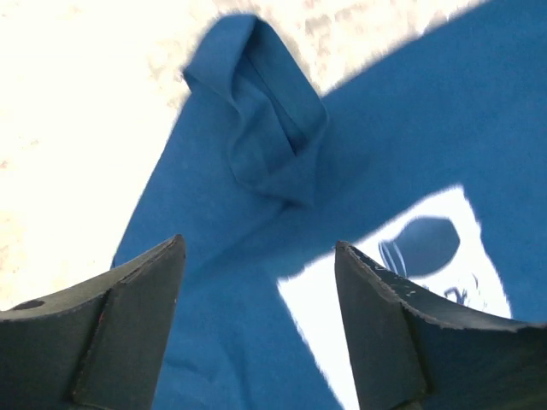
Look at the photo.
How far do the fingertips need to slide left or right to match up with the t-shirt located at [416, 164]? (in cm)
12.5 centimetres right
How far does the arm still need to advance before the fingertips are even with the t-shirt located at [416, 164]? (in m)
0.126 metres
